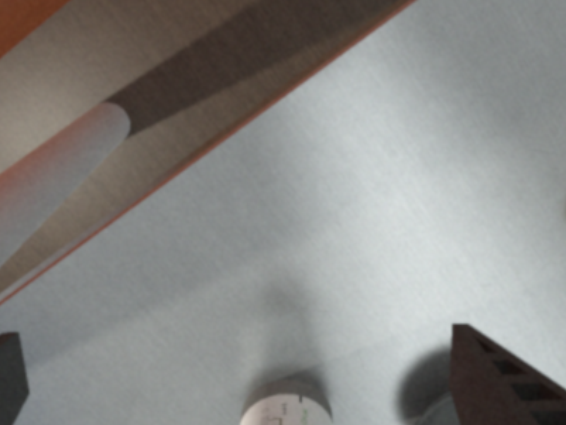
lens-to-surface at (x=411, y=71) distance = 33 centimeters
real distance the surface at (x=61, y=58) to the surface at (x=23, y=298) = 100 centimeters
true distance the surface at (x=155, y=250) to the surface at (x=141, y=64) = 98 centimeters
